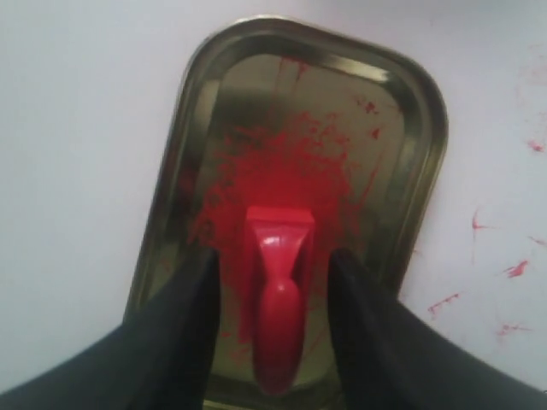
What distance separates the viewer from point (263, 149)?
5.69 inches

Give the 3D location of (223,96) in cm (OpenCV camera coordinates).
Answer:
(-1.7, -3.1, 14.3)

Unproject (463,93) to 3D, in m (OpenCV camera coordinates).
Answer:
(0.069, -0.034, 0.154)

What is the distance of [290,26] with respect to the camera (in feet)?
0.47

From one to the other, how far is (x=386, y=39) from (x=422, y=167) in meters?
0.05

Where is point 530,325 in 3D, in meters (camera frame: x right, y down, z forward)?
(0.099, 0.053, 0.164)

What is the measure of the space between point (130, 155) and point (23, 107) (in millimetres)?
39

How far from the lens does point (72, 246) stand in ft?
0.49

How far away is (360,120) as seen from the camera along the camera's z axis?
0.15m

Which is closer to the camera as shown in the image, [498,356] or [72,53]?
[72,53]

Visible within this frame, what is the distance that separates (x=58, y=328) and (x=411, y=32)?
0.17 meters

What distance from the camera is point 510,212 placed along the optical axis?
159 millimetres

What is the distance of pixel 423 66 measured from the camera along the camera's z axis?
152 mm

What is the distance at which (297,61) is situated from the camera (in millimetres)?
144

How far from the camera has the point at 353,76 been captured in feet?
0.48

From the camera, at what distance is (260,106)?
0.471ft

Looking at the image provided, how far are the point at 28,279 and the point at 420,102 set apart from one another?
0.498 feet

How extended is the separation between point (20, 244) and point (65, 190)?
25 millimetres
